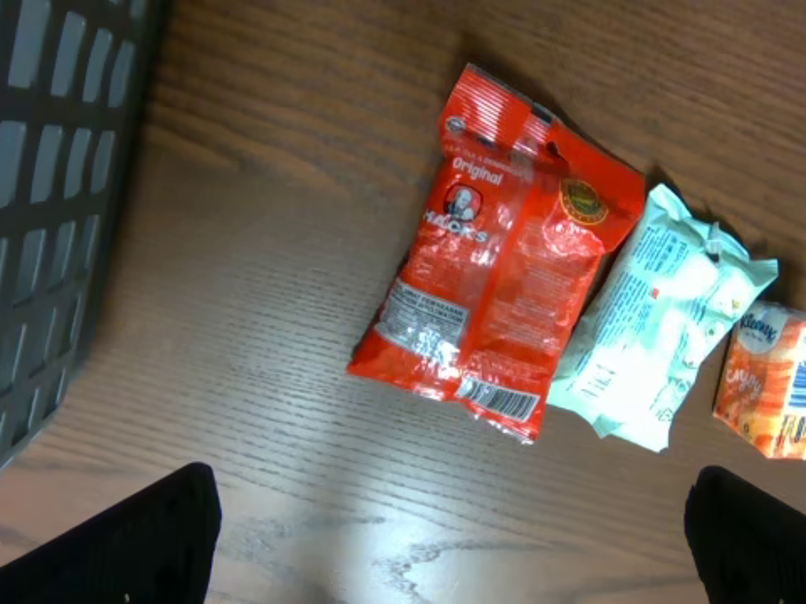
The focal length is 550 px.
**Question:** Along the line the hand is pointing, how far ahead of the fingertips does the snack bag at (536, 200) lie in metres? Just the number.
**Answer:** 0.18

**Question:** Horizontal alignment with the snack bag at (536, 200) requires moving which way, left or right?
**Answer:** right

